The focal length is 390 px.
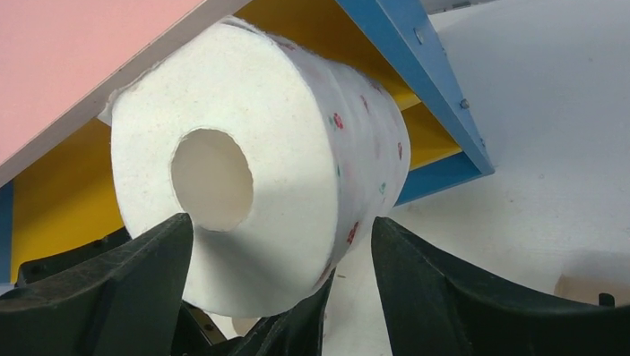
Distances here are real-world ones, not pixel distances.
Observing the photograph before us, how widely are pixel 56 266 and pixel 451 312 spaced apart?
0.21 m

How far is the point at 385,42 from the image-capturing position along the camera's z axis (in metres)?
0.17

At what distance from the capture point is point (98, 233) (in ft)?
1.16

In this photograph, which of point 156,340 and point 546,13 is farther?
point 546,13

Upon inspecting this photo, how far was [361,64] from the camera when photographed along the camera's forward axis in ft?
0.80

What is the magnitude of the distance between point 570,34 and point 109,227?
0.52 m

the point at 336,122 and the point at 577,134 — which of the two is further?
the point at 577,134

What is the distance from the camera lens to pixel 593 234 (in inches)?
15.64

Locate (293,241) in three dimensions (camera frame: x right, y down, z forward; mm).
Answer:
(-7, 21, 130)

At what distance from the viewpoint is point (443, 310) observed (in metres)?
0.08

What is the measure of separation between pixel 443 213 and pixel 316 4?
0.30 metres

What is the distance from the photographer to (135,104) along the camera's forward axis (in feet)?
0.50

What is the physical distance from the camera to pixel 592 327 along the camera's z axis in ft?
0.15

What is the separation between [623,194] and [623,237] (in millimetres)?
41

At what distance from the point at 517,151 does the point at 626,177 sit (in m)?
0.10

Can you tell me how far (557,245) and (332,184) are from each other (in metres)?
0.38

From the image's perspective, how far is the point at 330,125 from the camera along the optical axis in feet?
0.40

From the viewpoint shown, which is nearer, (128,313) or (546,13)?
(128,313)

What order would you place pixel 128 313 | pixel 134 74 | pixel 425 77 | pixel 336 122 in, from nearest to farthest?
pixel 128 313, pixel 336 122, pixel 134 74, pixel 425 77

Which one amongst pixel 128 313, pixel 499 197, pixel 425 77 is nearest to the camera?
pixel 128 313

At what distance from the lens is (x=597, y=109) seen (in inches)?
16.24

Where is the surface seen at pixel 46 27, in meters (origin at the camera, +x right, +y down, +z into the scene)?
(-0.137, -0.077, 0.186)

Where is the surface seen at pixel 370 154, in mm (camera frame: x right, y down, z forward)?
(21, -9, 150)
